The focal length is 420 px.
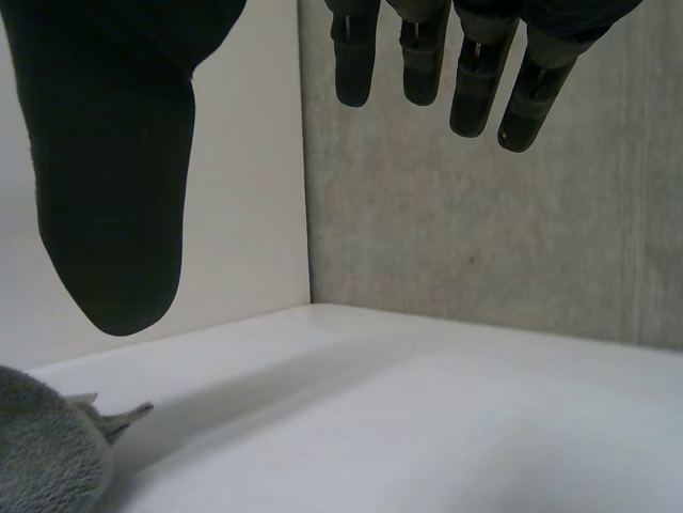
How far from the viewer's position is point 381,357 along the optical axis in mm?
516

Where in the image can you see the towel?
(43, 454)

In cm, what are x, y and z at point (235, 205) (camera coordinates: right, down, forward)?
(-18.2, -8.4, 74.7)

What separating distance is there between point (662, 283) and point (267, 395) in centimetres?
46.6

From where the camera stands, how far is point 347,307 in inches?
32.34

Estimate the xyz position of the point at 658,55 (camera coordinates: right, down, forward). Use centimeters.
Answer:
(36.3, -22.3, 47.0)

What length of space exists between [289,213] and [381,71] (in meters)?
0.31

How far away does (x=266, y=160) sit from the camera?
0.80 meters

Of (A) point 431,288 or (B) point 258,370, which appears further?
(A) point 431,288

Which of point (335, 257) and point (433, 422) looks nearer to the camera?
point (433, 422)

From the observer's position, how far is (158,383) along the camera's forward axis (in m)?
0.46

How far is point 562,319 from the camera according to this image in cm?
56.3

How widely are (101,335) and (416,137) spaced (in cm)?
56.3

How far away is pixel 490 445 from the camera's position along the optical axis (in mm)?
298

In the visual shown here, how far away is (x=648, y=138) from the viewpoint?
0.48 m

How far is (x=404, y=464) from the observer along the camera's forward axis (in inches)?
10.98

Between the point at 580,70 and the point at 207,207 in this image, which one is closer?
the point at 580,70

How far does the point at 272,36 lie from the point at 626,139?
0.62 m
